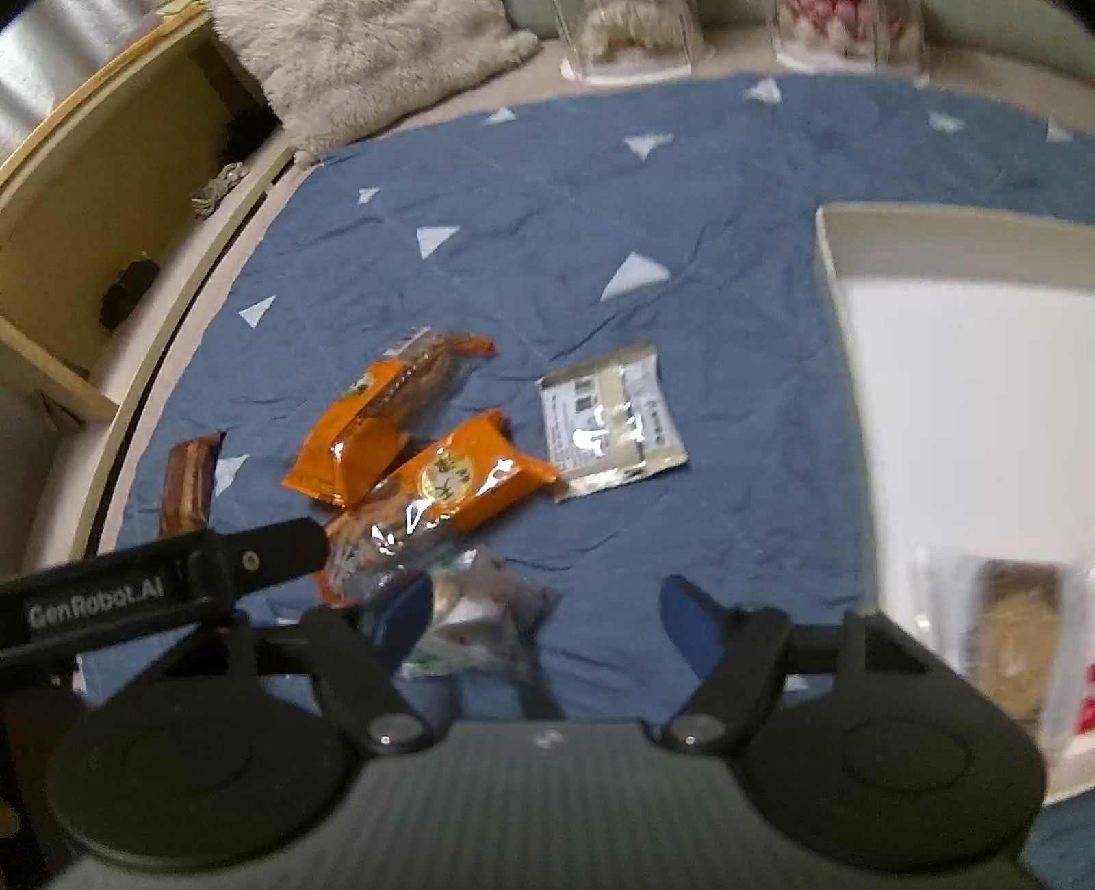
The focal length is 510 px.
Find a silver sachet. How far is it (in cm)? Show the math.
Position in the image: (610, 418)
Opposite edges: (546, 440), (666, 404)
Span in pixels = √((666 - 546)² + (440 - 404)²) = 125 px
Physical span ≈ 6.3 cm
Depth = focal length × physical span / span in pixels = 510 × 6.3 / 125 = 25.7 cm
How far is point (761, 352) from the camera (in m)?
0.246
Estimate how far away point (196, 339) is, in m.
0.423
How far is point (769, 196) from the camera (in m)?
0.282
